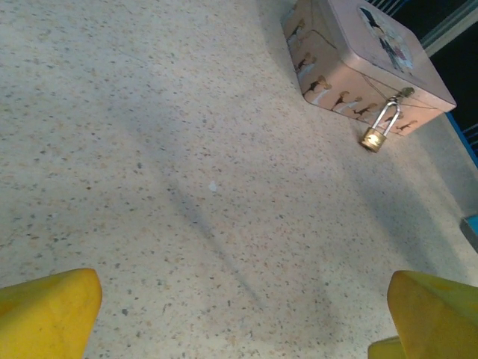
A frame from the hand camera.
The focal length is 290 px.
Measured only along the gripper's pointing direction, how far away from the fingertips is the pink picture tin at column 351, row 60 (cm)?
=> 29.7cm.
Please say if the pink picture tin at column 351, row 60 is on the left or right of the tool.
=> Right.
